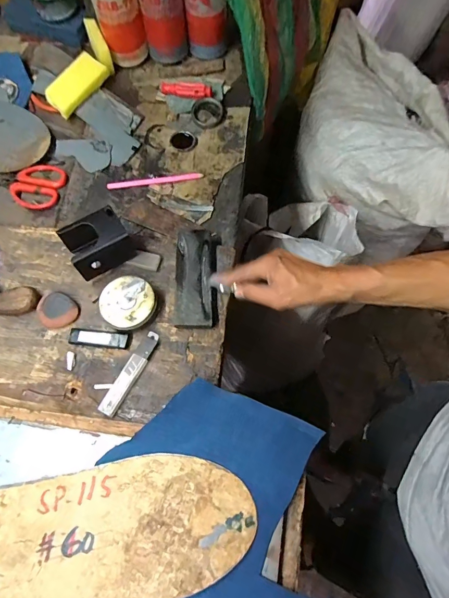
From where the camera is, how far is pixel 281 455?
411mm

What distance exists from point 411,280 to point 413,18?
1.50 metres

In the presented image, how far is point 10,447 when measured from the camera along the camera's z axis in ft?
1.42

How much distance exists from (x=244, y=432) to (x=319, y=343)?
1.00m

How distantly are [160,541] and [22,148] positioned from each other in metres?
0.63

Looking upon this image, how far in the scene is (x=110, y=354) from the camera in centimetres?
49.7

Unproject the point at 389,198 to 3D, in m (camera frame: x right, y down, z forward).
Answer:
(0.337, -0.202, 0.780)

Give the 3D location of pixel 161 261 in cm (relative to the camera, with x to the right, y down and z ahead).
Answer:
(-9.1, -5.3, 55.1)

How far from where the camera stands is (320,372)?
1.36 metres

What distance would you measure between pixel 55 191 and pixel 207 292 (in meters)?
0.32

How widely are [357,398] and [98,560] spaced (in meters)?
1.14

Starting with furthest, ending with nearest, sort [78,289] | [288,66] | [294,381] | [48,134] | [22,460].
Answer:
[294,381], [288,66], [48,134], [78,289], [22,460]

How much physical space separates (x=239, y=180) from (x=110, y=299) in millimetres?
285

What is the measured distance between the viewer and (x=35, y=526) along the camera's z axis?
0.39 metres

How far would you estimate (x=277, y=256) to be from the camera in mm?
478

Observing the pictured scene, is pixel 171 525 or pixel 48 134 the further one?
pixel 48 134

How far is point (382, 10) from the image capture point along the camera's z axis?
1462 mm

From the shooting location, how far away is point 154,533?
1.237 feet

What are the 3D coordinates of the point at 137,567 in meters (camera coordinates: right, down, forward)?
(-0.089, 0.278, 0.367)

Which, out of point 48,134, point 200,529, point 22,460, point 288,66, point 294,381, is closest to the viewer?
point 200,529

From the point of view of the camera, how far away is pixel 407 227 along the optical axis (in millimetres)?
876

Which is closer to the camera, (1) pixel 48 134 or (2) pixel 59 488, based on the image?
(2) pixel 59 488

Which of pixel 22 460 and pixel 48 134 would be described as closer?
pixel 22 460
